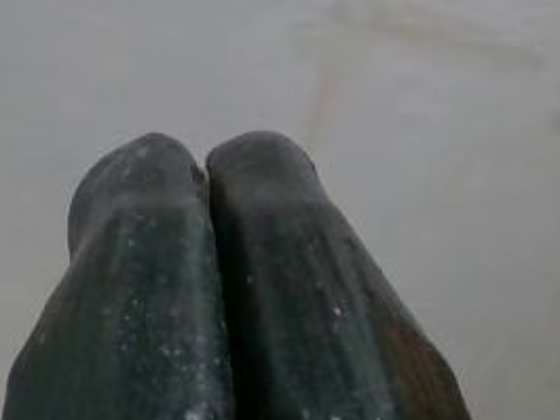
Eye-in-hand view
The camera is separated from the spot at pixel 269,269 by 71 millimetres.
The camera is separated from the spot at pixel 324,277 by 69 millimetres.
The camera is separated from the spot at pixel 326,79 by 695 millimetres.
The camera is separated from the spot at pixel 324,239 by 73 millimetres.
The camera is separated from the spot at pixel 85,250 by 71 millimetres.
